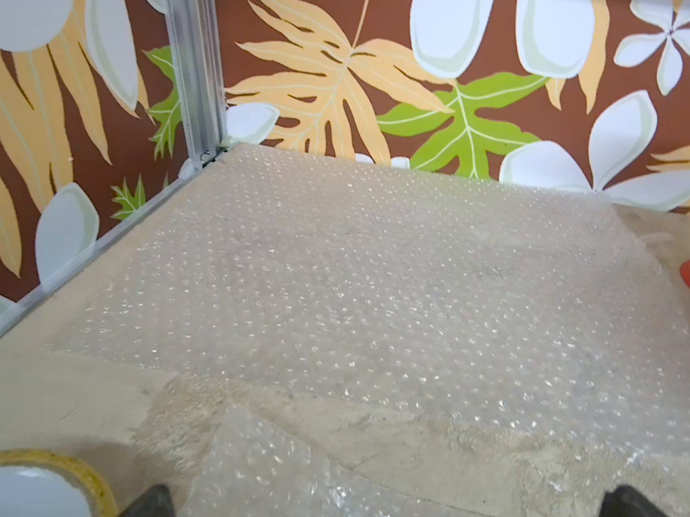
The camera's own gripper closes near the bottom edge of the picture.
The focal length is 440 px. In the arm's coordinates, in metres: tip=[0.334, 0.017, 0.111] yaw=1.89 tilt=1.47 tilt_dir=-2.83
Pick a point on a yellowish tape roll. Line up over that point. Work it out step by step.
Yellowish tape roll: pixel (91, 475)
Going straight down, the gripper lands: below the picture
Error right in the picture ≈ -0.096 m
Error up in the picture ≈ 0.034 m
Picture right, in the arm's axes = (cos(yaw), sin(yaw)) = (cos(1.89), sin(1.89)) = (-0.314, 0.949)
Picture up, in the arm's axes = (-sin(yaw), cos(yaw)) = (-0.949, -0.314)
Move = error right × picture right + error up × picture up = -0.096 × (-0.314, 0.949) + 0.034 × (-0.949, -0.314) = (-0.002, -0.102) m
Target = tip + move = (0.334, 0.017) + (-0.002, -0.102) = (0.332, -0.085) m
Length of the move = √((-0.002)² + (-0.102)²) = 0.102 m
Lined up before moving (within 0.02 m)? 0.102 ≥ 0.02, so no
